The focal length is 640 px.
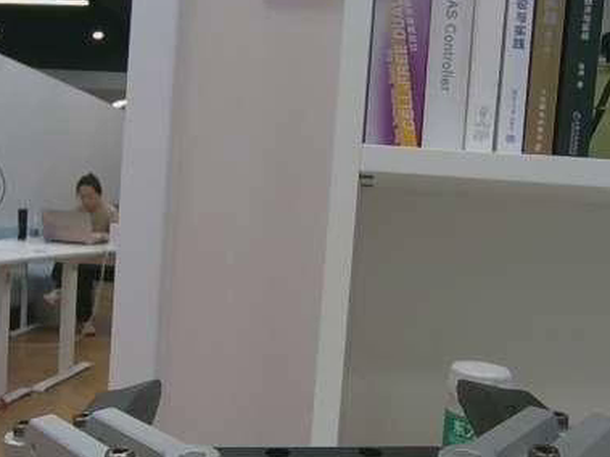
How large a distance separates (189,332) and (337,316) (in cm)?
30.7

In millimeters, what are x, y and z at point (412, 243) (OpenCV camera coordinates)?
(108, 16, 653)

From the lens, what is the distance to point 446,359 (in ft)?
2.144

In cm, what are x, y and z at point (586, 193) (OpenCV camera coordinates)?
(20.6, -2.5, 47.5)

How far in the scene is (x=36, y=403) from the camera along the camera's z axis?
9.508ft

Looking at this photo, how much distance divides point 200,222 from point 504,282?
0.321m

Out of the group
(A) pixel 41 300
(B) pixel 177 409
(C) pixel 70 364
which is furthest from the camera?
(A) pixel 41 300

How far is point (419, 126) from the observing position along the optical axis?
1.564 feet

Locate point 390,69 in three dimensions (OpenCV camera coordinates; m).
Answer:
(0.062, -0.117, 0.477)

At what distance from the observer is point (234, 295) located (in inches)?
26.72

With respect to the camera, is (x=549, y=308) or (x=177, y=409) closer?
(x=549, y=308)

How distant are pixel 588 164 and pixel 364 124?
0.155 metres

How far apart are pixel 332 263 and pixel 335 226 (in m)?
0.025

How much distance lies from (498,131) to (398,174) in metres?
0.091

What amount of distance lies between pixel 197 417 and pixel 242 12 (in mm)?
440

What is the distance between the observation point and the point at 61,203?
5559 mm

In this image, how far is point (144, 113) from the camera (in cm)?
67.1

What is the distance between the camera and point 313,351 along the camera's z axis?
0.669 metres

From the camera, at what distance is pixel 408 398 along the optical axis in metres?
0.657

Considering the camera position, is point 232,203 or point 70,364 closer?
point 232,203

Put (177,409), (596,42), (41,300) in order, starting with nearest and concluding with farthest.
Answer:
(596,42) < (177,409) < (41,300)

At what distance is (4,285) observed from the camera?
2711 millimetres
